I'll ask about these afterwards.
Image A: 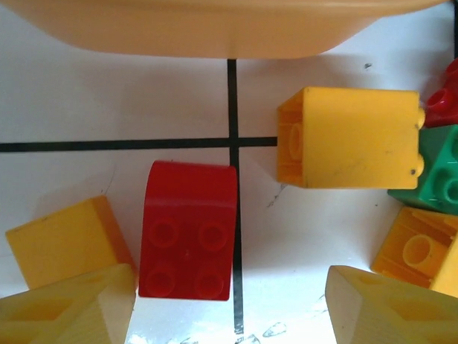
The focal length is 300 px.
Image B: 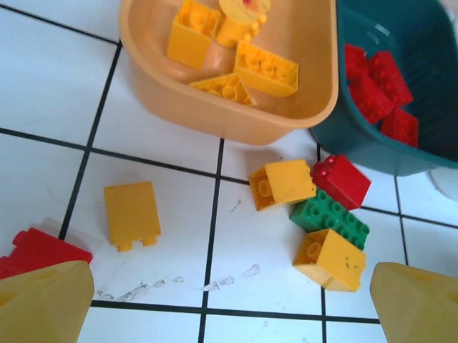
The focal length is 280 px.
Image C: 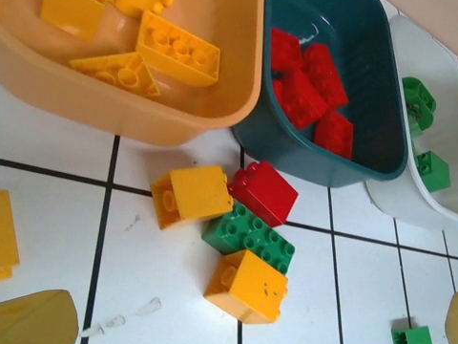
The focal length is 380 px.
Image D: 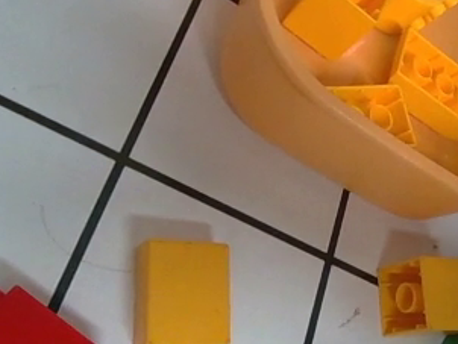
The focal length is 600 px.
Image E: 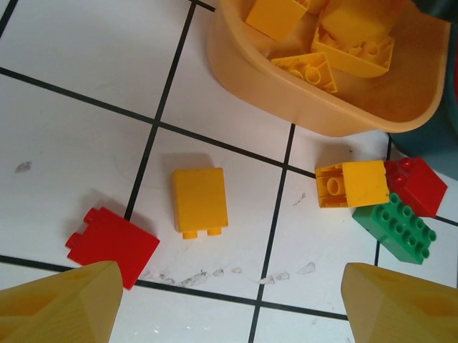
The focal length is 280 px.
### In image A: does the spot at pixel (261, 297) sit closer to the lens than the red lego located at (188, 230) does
no

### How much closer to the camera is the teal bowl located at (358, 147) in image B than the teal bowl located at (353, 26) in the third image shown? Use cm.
17.5 cm

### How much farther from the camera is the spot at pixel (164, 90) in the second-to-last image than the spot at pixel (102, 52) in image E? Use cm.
7.7 cm

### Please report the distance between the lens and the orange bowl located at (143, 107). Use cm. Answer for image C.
approximately 19.6 cm

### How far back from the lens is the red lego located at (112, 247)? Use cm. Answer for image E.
approximately 15.5 cm

